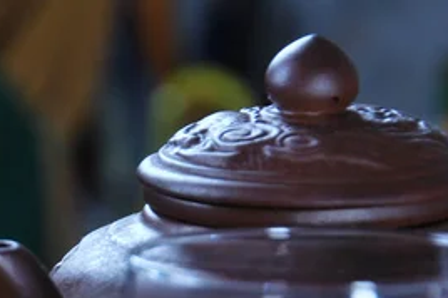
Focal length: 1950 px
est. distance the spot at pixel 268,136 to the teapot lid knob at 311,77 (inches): 0.6
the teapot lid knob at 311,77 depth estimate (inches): 15.9
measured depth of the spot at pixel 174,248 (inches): 14.4
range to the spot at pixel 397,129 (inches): 15.9
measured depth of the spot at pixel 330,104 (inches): 15.9
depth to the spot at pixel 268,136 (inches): 15.8
